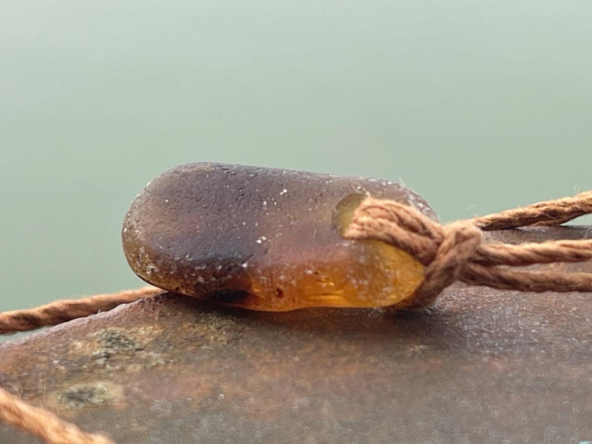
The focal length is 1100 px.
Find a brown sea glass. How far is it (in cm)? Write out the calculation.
Pixel: (266, 239)
Edges: (124, 222), (422, 268)
Size in the image = √((422 - 124)² + (268 - 222)²) = 302 px
True size ≈ 2.6 cm
Distance from the camera = focal length × true size / size in the image = 1100 × 2.6 / 302 = 9.5 cm
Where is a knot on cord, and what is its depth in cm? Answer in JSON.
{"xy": [419, 244], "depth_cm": 8.9}
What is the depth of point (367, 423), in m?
0.082
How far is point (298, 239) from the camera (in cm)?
9.2
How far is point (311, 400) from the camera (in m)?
0.085
